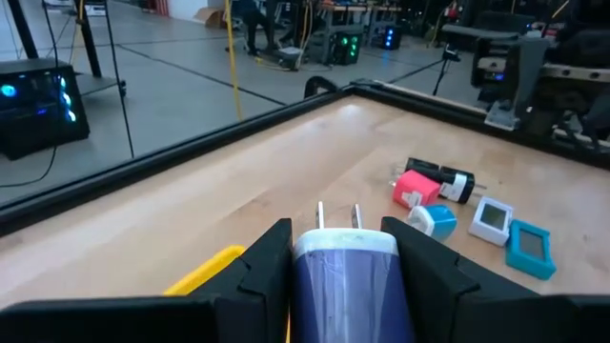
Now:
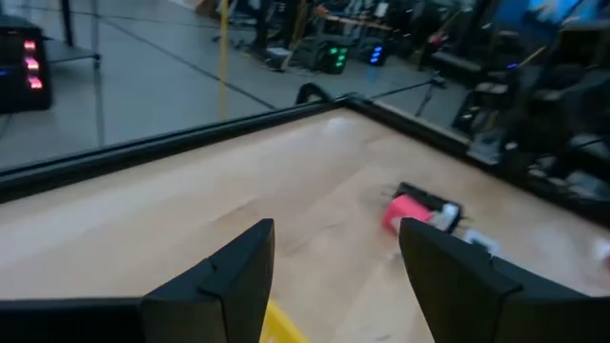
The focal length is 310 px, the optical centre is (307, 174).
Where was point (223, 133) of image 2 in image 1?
[235, 135]
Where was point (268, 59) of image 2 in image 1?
[281, 60]
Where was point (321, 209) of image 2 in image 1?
[332, 193]
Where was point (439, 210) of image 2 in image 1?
[449, 181]
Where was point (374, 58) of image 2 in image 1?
[387, 42]
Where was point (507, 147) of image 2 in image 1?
[526, 111]
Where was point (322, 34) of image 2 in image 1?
[332, 27]
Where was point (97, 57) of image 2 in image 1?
[123, 84]
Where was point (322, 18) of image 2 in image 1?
[330, 10]
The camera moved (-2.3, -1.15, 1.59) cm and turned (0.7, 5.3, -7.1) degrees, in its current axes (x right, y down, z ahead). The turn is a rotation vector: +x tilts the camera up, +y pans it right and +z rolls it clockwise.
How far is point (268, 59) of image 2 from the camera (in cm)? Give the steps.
Match in image 1: (281, 60)
Lens distortion: small
Corrected for the turn = (281, 60) rotated by (-0.7, -5.3, 7.1) degrees = (266, 59)
Shift in x = 266 − 268 = -2 px, too small to triangulate
Estimated depth ≈ 409.8 cm
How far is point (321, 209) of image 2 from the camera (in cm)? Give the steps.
Match in image 1: (332, 193)
Lens distortion: small
Corrected for the turn = (332, 193) rotated by (-0.7, -5.3, 7.1) degrees = (301, 198)
Shift in x = 301 − 321 = -20 px
Pixels from centre = 301 − 307 = -6 px
Depth = (focal length × move right − pixels from centre × move ahead) / shift = (310 × (-2.3) − (-6) × 1.59) / (-20) = (-713 − (-9.54)) / (-20) = -703.46 / (-20) = 35.2 cm
